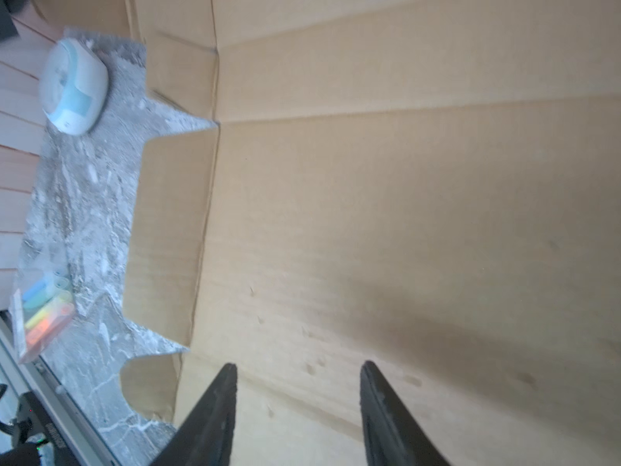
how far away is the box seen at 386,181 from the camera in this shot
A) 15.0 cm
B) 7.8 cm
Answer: A) 15.0 cm
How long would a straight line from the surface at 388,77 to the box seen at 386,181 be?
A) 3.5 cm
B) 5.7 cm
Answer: B) 5.7 cm
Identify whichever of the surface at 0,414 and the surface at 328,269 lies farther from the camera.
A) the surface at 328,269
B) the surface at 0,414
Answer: B) the surface at 0,414
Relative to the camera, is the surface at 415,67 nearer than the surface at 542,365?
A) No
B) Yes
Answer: A) No
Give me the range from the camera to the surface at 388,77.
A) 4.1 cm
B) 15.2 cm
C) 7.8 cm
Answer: B) 15.2 cm
